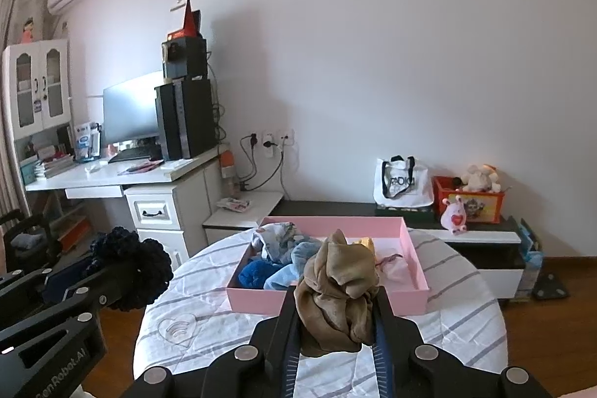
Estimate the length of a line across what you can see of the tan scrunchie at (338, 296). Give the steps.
True span ≈ 2.9 cm
Edge pixels: (294, 297), (378, 287)
Apparent span = √((378 − 294)² + (297 − 287)²) = 85 px
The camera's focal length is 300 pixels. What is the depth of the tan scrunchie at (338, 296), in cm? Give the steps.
Depth = focal length × true span ÷ apparent span = 300 × 2.9 ÷ 85 = 10.2 cm
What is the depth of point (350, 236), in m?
0.63
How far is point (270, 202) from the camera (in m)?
1.54
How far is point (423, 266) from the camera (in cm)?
52.2
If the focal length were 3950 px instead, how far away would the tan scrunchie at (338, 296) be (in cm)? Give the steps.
Depth = focal length × true span ÷ apparent span = 3950 × 2.9 ÷ 85 = 134.8 cm
